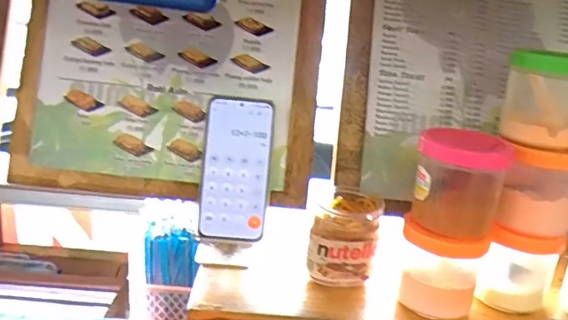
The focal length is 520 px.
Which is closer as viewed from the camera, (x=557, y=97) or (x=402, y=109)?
(x=557, y=97)

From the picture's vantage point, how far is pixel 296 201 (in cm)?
63.2

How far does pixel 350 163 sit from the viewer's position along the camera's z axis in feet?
2.024

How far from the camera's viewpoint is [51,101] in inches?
24.97

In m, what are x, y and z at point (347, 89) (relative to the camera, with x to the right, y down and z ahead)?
(0.077, -0.085, 0.630)

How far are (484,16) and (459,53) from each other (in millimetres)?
60

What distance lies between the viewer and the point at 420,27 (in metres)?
0.642

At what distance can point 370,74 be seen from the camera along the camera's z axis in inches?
24.78

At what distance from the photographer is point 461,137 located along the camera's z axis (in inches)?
20.06

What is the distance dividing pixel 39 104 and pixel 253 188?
0.920ft

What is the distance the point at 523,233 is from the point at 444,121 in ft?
0.543

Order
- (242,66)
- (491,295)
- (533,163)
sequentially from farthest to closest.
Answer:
(242,66) > (491,295) > (533,163)

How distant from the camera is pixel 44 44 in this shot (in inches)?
24.89

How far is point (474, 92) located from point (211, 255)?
1.230ft

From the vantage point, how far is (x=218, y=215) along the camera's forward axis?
592mm

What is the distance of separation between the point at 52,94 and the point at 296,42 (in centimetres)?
30.4

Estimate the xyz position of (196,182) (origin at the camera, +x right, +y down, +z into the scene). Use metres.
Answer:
(-0.104, 0.027, 0.618)

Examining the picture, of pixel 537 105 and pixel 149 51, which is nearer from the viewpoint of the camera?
pixel 537 105

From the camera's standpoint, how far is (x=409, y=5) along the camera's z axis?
64.3 cm

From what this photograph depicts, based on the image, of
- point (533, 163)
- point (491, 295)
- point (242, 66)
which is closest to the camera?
point (533, 163)

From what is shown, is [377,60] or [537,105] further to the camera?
[377,60]

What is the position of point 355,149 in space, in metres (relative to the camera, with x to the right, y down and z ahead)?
(0.085, -0.012, 0.617)

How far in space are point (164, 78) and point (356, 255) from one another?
1.019ft
